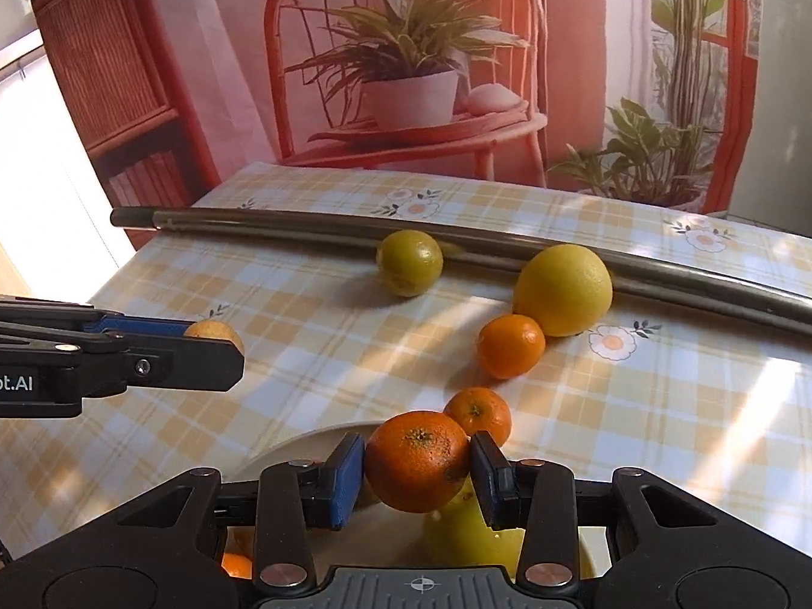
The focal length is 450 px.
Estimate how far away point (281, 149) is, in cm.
62.2
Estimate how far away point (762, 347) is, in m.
0.24
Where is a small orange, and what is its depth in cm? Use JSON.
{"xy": [509, 341], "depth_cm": 24.3}
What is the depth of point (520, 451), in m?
0.23
